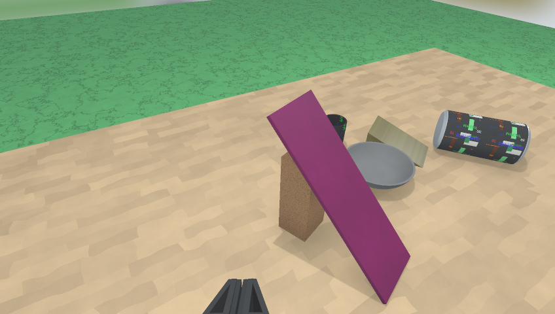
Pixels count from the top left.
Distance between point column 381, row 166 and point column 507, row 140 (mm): 190 millimetres
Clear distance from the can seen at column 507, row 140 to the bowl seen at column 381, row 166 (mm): 76 millimetres
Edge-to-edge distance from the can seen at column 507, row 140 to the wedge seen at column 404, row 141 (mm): 8 millimetres
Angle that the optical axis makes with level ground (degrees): 37 deg
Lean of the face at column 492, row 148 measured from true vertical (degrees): 4 deg
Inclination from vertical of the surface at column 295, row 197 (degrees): 0 deg
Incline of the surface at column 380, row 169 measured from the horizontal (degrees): 0 deg
